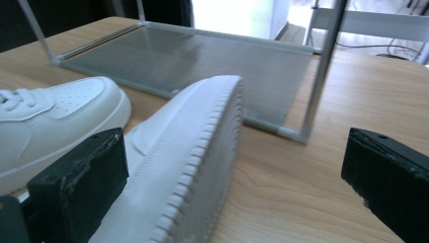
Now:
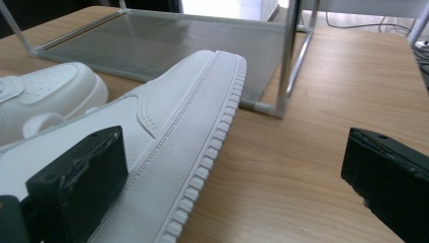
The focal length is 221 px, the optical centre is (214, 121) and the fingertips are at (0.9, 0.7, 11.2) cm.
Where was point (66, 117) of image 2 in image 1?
[90, 132]
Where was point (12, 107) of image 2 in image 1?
[43, 122]
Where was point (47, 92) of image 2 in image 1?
[75, 107]
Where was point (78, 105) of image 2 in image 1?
[103, 121]
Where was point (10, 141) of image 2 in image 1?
[40, 156]
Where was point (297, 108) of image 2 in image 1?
[321, 135]
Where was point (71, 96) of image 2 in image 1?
[97, 112]
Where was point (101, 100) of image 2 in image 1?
[124, 116]
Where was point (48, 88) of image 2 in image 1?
[76, 103]
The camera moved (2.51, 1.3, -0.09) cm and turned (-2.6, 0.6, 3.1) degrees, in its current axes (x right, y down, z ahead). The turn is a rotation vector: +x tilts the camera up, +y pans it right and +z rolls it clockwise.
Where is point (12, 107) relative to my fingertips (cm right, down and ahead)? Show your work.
Same point in image 1: (43, 122)
Lens distortion: small
Without the rotation = (43, 122) rotated by (2.6, -0.6, -3.1) degrees = (39, 121)
Parallax in x = 39 - 12 = 27 px
Pixels from centre = 39 - 214 = -175 px
Depth = (focal length * move right - pixels from centre * move ahead) / parallax = (221 * 2.51 - (-175) * (-0.09)) / 27 = (554.71 - 15.75) / 27 = 538.96 / 27 = 20.0 cm
Right of the camera = (x - centre x) * depth / focal length = (12 - 214) * 20.0 / 221 = -18.3 cm
Down from the camera = (y - centre y) * depth / focal length = (107 - 121) * 20.0 / 221 = -1.3 cm
Offset = (right, down, depth) - fingertips = (-18.3, -1.3, 20.0) - (0.9, 0.7, 11.2) = (-19.2, -2.0, 8.8) cm
Is that point where the fingertips would close? no
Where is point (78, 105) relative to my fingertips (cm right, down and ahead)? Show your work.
Same point in image 1: (103, 121)
Lens distortion: small
Without the rotation = (103, 121) rotated by (2.6, -0.6, -3.1) degrees = (100, 117)
Parallax in x = 100 - 78 = 22 px
Pixels from centre = 100 - 214 = -114 px
Depth = (focal length * move right - pixels from centre * move ahead) / parallax = (221 * 2.51 - (-114) * (-0.09)) / 22 = (554.71 - 10.26) / 22 = 544.45 / 22 = 24.7 cm
Right of the camera ≈ -15.3 cm
Down from the camera ≈ -1.7 cm
Offset = (right, down, depth) - fingertips = (-15.3, -1.7, 24.7) - (0.9, 0.7, 11.2) = (-16.2, -2.4, 13.5) cm
Is that point where the fingertips would close? no
